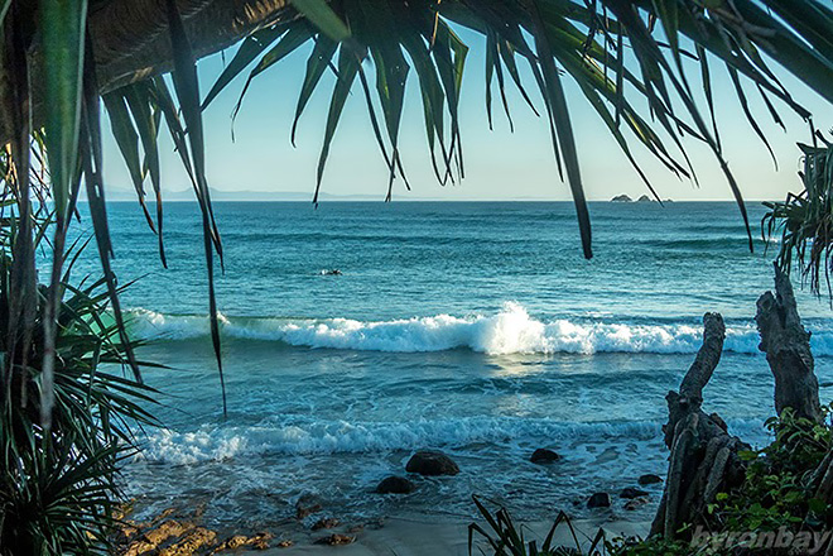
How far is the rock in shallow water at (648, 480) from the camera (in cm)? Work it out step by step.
Endpoints: (637, 482), (662, 478)
True size: about 28.2 cm
Size in pixels = sqrt((662 - 637)^2 + (482 - 478)^2) = 25 px
Focal length: about 700 px
Depth = focal length * true size / size in pixels = 700 * 28.2 / 25 = 789.6 cm
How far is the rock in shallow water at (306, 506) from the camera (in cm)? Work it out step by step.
Endpoints: (294, 511), (319, 499)
True size: about 28.3 cm
Size in pixels = sqrt((319 - 294)^2 + (511 - 499)^2) = 28 px
Depth = focal length * true size / size in pixels = 700 * 28.3 / 28 = 707.5 cm
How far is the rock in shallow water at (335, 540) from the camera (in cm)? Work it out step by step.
Endpoints: (316, 540), (354, 540)
True size: about 33.9 cm
Size in pixels = 354 - 316 = 38 px
Depth = focal length * true size / size in pixels = 700 * 33.9 / 38 = 624.5 cm
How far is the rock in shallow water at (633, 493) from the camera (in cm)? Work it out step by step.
Endpoints: (618, 495), (648, 493)
True size: about 31.0 cm
Size in pixels = sqrt((648 - 618)^2 + (495 - 493)^2) = 30 px
Depth = focal length * true size / size in pixels = 700 * 31.0 / 30 = 723.3 cm
